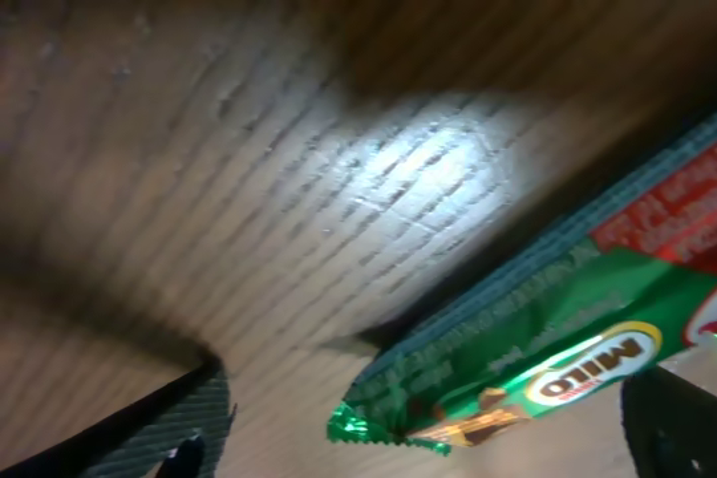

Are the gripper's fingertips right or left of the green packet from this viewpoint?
left

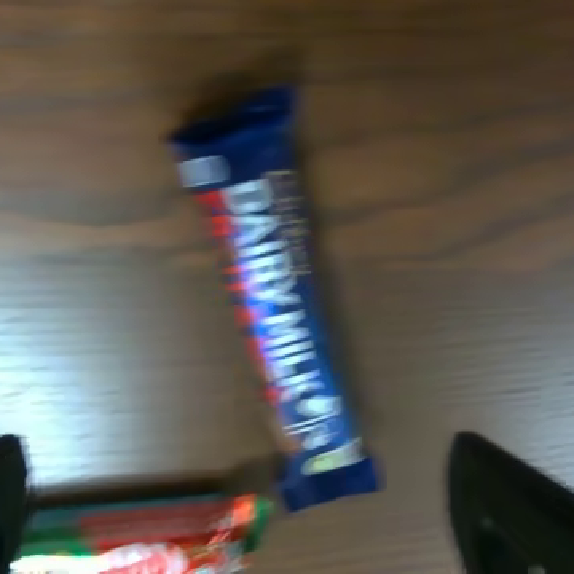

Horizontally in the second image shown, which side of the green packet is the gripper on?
right

